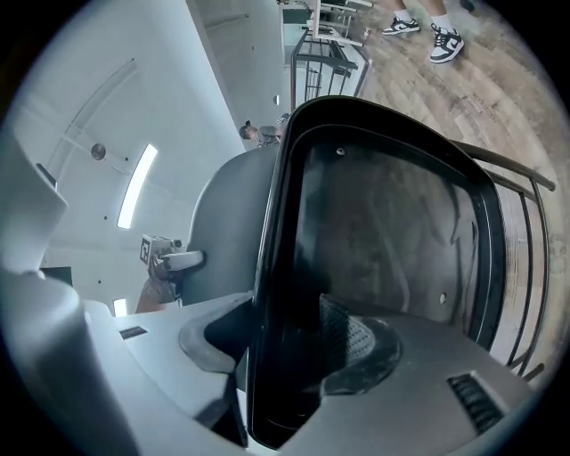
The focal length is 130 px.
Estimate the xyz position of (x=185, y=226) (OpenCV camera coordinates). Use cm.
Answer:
(-280.8, -1.2, 316.0)

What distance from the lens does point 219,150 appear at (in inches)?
117.49

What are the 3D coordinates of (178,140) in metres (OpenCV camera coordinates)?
(-2.494, -1.980, 2.228)

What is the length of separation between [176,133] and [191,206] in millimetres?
1901

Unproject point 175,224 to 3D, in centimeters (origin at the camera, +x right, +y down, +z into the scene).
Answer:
(-282.8, -5.6, 280.6)

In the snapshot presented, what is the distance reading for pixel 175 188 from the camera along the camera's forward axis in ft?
8.557

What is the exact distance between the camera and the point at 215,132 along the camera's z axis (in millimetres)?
2415

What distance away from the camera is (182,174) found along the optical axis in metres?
2.668

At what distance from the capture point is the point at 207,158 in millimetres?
3185

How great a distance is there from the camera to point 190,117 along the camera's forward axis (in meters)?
1.918

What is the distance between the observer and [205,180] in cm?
357.8

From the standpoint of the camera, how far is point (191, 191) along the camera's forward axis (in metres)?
3.140

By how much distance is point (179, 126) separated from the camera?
2.018 meters
